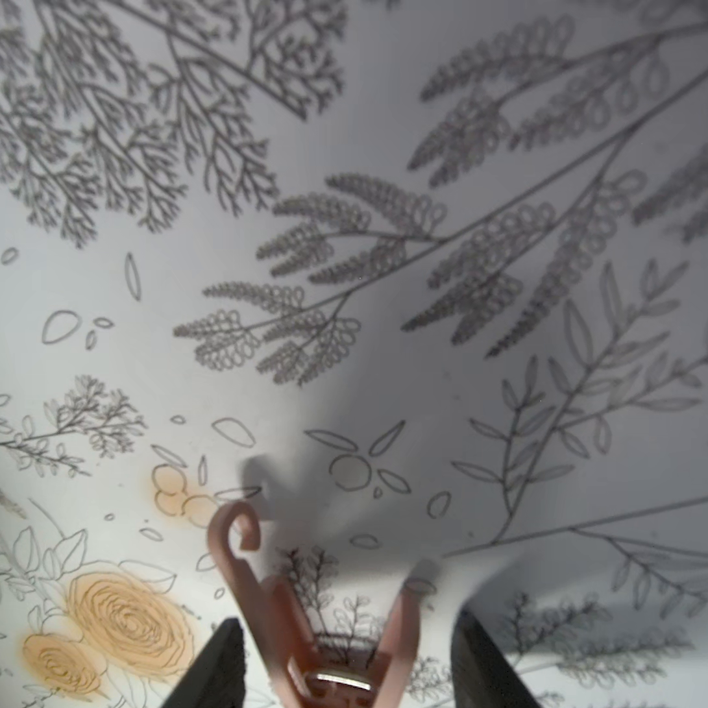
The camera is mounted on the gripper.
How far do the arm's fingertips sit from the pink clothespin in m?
0.019 m

